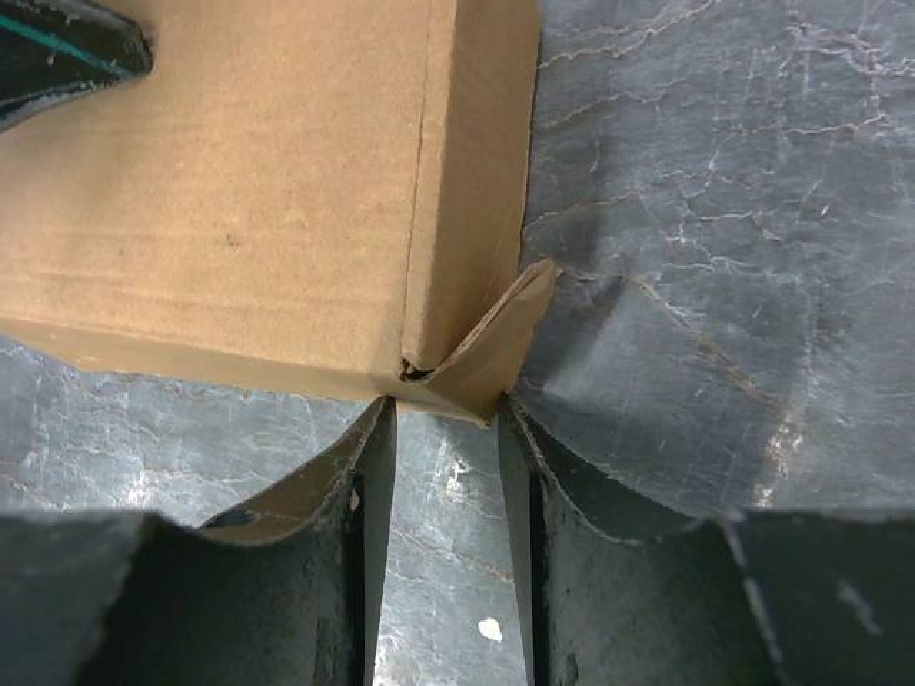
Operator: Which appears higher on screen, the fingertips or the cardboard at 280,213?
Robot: the cardboard at 280,213
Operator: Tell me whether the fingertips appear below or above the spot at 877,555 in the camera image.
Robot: above
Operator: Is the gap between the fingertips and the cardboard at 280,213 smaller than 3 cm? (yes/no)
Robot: no
